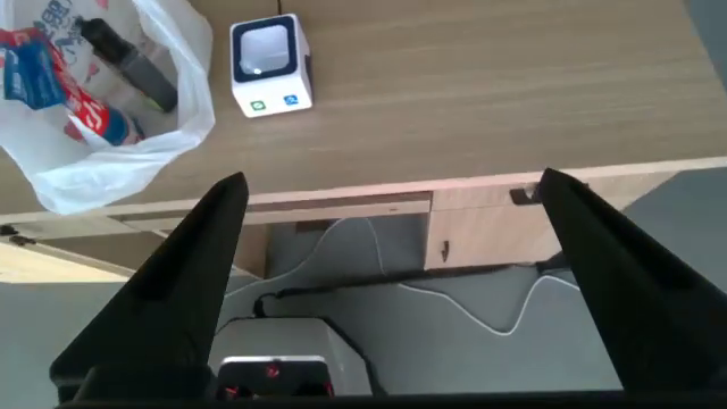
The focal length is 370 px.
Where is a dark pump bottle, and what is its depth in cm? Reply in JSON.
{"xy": [115, 50], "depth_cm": 45.5}
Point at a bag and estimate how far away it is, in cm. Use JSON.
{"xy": [82, 177], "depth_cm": 41.4}
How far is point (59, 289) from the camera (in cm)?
129.3
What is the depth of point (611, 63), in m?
0.49
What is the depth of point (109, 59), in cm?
46.0
